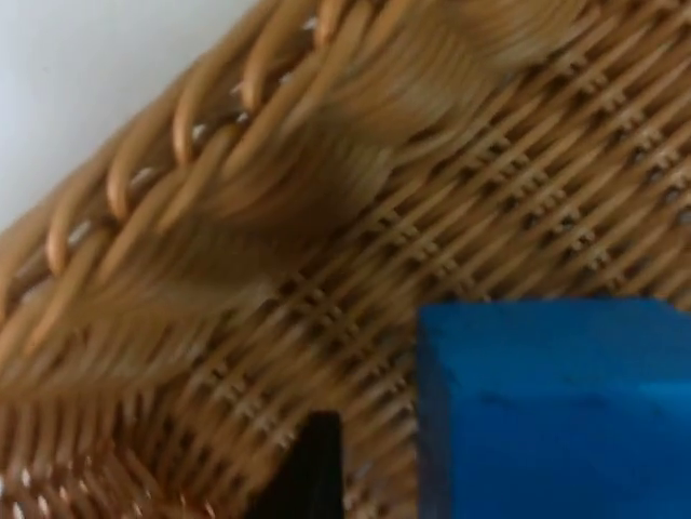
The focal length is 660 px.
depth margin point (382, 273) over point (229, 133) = 0.046 meters
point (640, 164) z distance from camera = 0.139 meters
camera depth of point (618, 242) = 0.142 meters
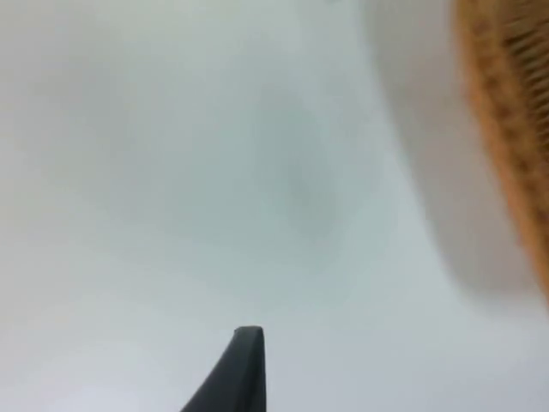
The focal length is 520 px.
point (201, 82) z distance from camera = 0.261 meters
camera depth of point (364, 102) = 0.266 meters
